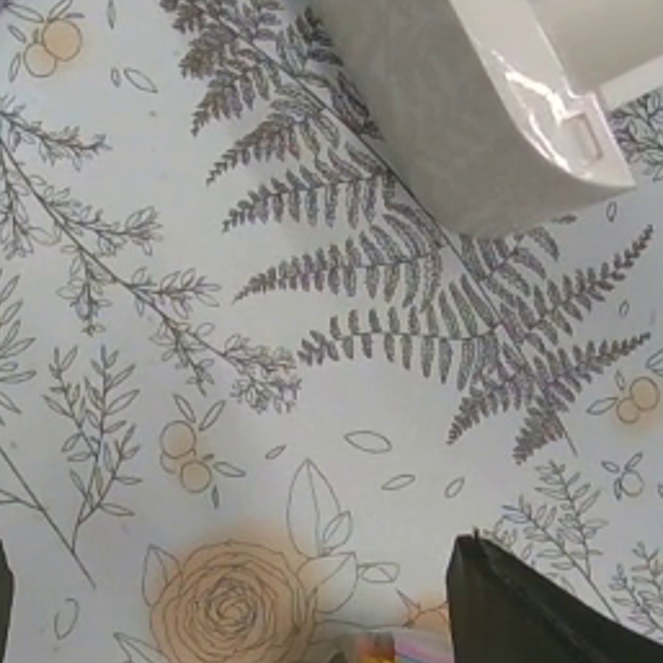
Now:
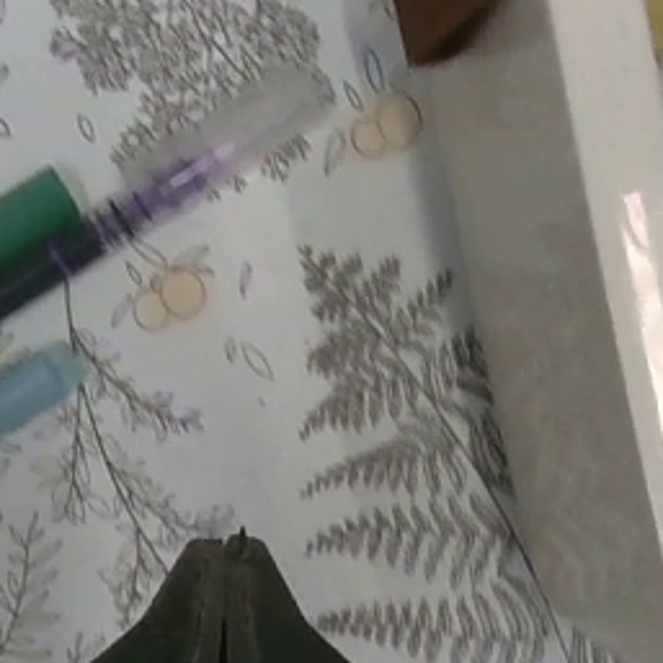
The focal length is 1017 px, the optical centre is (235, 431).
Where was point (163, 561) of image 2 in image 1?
[108, 267]
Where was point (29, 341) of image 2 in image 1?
out of view
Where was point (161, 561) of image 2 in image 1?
[106, 268]
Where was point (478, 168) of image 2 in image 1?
out of view
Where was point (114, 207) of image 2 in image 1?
out of view
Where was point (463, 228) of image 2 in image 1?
out of view
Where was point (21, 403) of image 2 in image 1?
out of view
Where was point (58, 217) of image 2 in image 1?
out of view
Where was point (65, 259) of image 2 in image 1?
out of view
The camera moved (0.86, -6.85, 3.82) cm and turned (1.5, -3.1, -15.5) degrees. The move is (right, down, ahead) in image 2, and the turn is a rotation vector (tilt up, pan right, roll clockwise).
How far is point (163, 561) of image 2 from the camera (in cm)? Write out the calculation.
Match in image 1: (108, 267)
Lens distortion: small
Corrected for the turn = (108, 267) rotated by (-1.5, 3.1, 15.5) degrees = (208, 274)
Shift in y = 274 - 561 = -287 px
Pixels from centre = 274 - 431 = -157 px
Depth = (focal length * move down - pixels from centre * move ahead) / shift = (1017 * (-6.85) - (-157) * 3.82) / (-287) = (-6966.45 - (-599.74)) / (-287) = -6366.71 / (-287) = 22.2 cm
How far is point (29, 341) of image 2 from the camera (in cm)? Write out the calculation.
Match in image 1: out of view, so can't triangulate
Estimated depth ~ 22.0 cm
